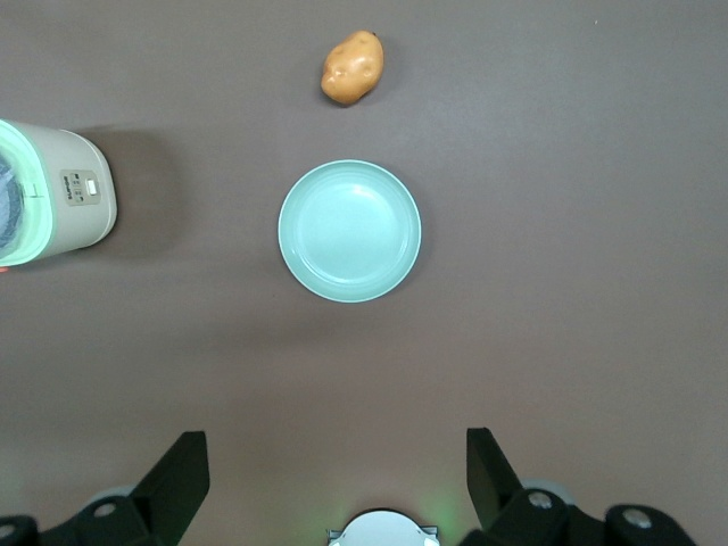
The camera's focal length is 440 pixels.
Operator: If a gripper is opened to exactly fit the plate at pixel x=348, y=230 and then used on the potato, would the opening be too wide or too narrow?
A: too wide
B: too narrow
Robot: A
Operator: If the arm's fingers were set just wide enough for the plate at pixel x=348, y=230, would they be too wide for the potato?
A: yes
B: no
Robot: A
